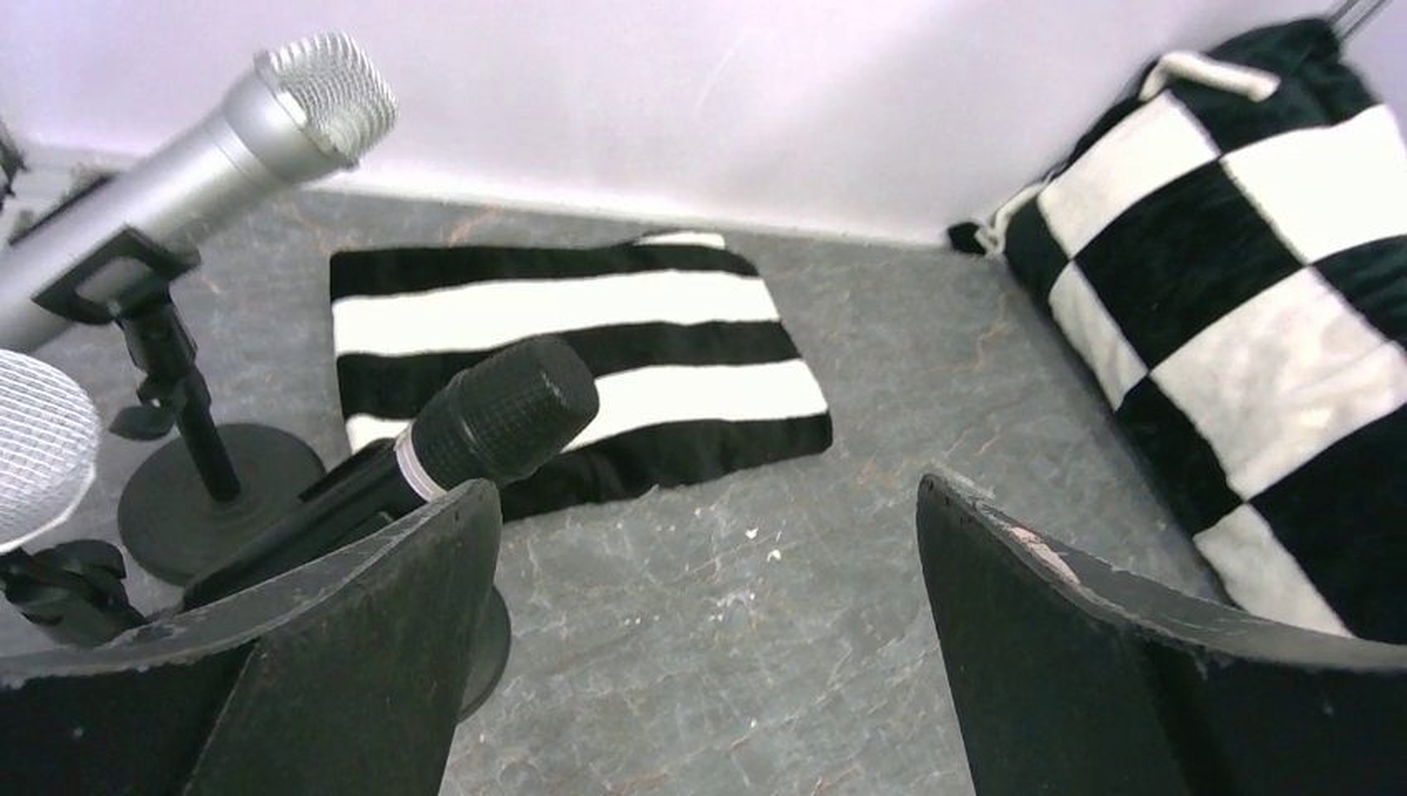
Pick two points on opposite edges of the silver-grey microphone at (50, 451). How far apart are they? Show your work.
Real size ≈ 3.9 cm
Edges: (50, 367), (50, 528)
Size in the image = 528 - 367 = 161 px
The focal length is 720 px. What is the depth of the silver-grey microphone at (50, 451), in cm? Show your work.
Depth = focal length × real size / size in the image = 720 × 3.9 / 161 = 17.4 cm
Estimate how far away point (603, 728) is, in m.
0.449
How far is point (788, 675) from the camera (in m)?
0.507
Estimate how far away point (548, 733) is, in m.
0.438
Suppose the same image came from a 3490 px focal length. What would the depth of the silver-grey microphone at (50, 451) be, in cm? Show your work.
Depth = focal length × real size / size in the image = 3490 × 3.9 / 161 = 84.5 cm
